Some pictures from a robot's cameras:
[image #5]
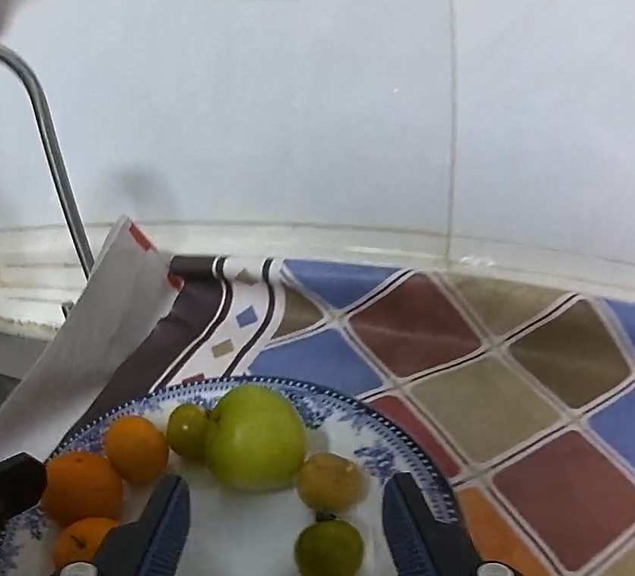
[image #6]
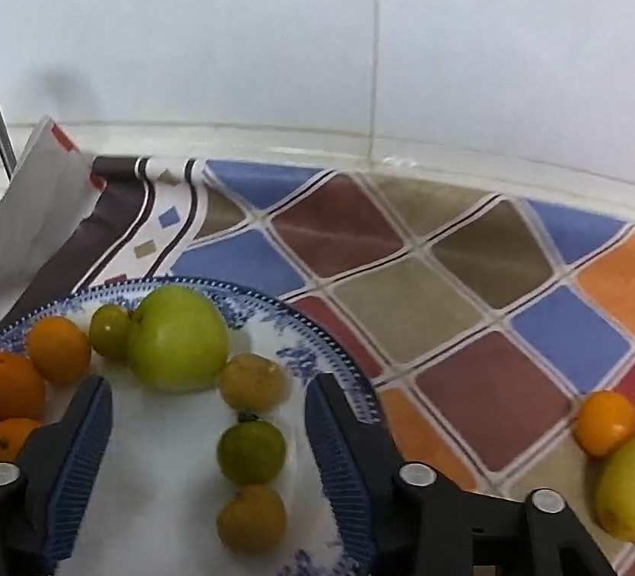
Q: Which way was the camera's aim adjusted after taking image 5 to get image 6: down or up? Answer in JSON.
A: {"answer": "down"}
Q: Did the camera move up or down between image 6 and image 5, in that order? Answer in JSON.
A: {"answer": "up"}
